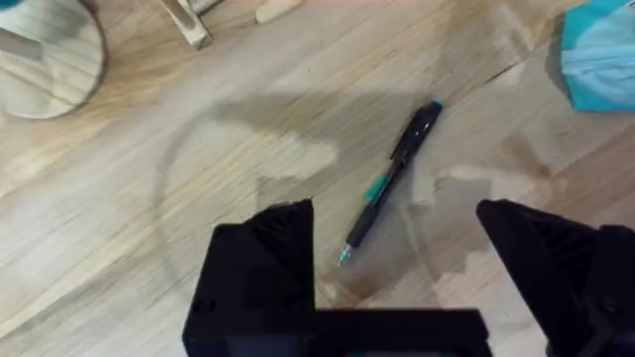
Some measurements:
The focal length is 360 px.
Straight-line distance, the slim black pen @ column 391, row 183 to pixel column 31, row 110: 28.1 centimeters.
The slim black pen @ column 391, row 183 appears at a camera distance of 27.8 centimeters.
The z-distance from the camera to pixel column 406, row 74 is 28.1 centimeters.
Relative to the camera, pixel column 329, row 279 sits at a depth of 28.8 centimeters.
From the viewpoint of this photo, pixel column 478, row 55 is 28.0 centimeters away.
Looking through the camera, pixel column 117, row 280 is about 28.8 centimeters away.
